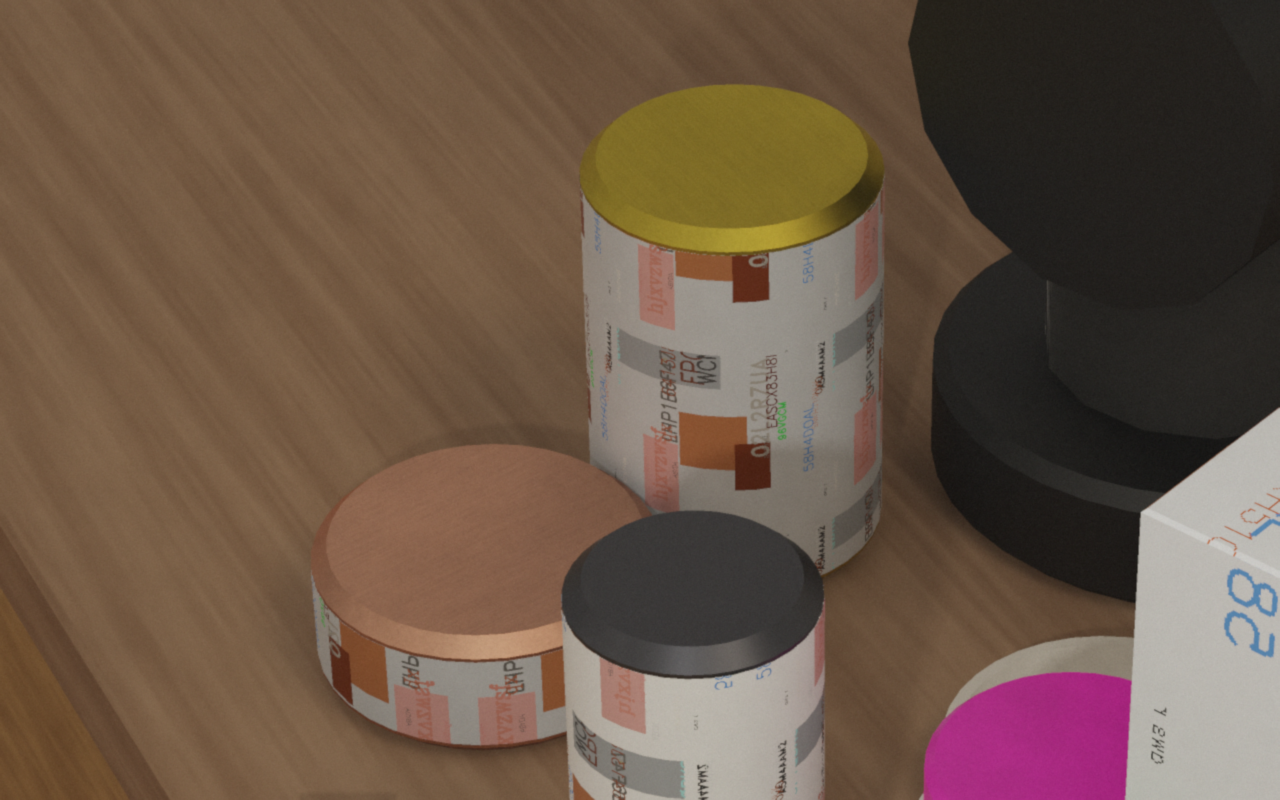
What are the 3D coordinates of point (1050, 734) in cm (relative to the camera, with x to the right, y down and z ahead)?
(8.3, 6.8, 87.0)

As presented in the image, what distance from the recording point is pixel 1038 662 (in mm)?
1023

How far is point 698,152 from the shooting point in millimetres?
1040

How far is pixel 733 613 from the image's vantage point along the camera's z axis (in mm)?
853

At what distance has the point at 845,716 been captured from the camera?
3.400 ft

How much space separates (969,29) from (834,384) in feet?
0.304

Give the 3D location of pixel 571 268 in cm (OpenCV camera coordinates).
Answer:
(-1.9, -3.7, 120.0)

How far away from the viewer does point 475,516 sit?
104.7cm

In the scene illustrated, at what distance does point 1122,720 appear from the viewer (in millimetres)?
873

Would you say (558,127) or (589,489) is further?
(558,127)

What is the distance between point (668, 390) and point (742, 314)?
30mm

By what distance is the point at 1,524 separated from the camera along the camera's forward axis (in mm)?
1111

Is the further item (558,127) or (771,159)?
(558,127)

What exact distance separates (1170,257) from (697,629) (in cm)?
21.4

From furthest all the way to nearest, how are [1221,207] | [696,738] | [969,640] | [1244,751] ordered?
[969,640] → [1221,207] → [696,738] → [1244,751]

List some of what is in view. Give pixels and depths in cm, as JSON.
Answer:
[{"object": "can", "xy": [739, 311], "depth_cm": 102.1}]

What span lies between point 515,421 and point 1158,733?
1.342ft

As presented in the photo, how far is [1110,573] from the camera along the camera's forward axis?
106.3 cm
